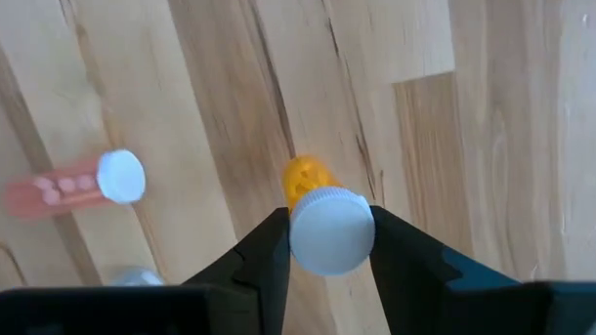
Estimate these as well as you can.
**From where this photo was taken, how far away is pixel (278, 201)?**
179 mm.

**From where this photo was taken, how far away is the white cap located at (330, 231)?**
92 mm.

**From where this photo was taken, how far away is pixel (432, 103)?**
164 mm.

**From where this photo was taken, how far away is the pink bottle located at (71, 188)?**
172 mm.

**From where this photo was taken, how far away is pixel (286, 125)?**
168 mm.

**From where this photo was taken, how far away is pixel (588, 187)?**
174 mm.

